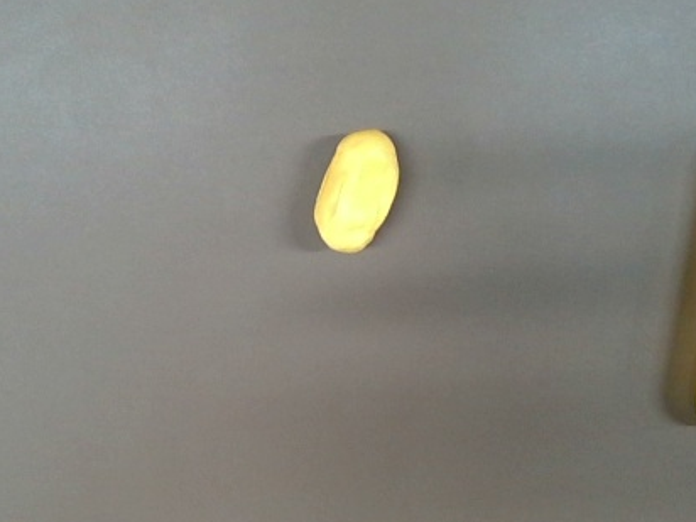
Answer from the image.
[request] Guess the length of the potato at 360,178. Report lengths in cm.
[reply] 9.3 cm
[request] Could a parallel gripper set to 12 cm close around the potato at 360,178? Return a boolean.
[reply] true
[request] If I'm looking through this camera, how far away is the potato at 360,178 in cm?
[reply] 47.4 cm
